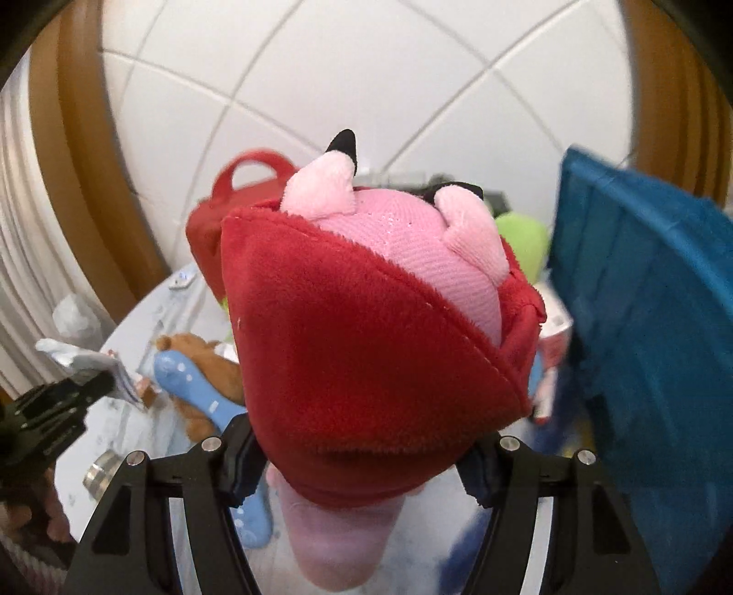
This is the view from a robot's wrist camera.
Comparing the point at (175,149) and the point at (557,284), the more distant object is the point at (175,149).
Comparing the point at (135,190) and the point at (231,105), the more distant object is the point at (135,190).
Comparing the point at (500,140) and the point at (221,354), the more distant object is the point at (500,140).
Straight-line distance, the point at (375,112) to the point at (500,140): 0.289 m.
The point at (375,112) has a depth from the camera of 0.501 m.
Going straight from the point at (135,190) to the point at (221,354) covers 0.786 m.
